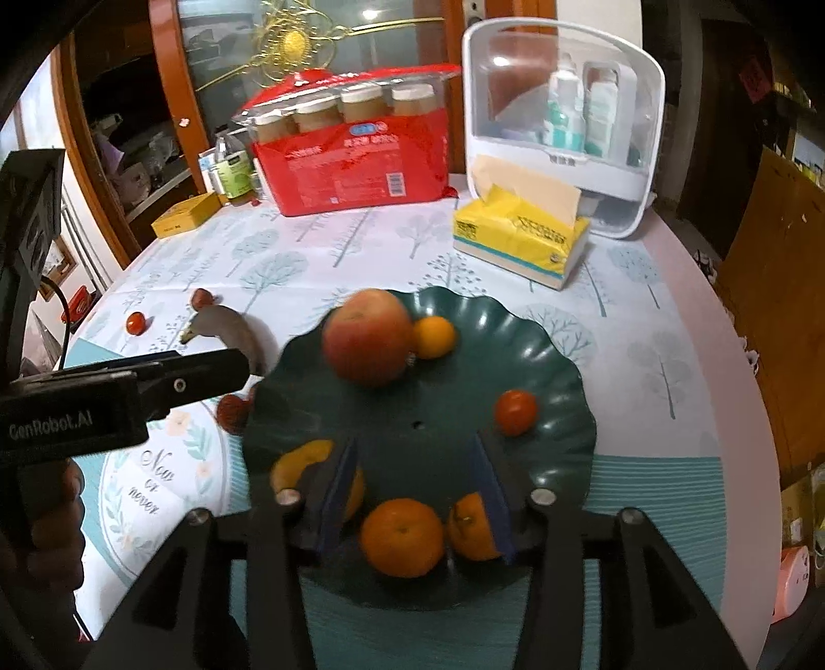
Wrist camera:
- From the gripper camera's point of view, where exactly is the apple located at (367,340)? Please answer with x, y, z in inches using the axes x right, y down, z forward.
= (-1.1, -0.3, 7.6)
